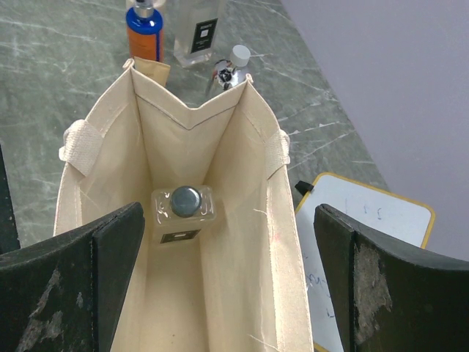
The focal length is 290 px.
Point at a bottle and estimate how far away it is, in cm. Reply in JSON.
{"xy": [145, 33], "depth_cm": 43.5}
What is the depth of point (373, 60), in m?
0.617
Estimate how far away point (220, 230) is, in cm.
40.7
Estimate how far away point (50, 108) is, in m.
0.506
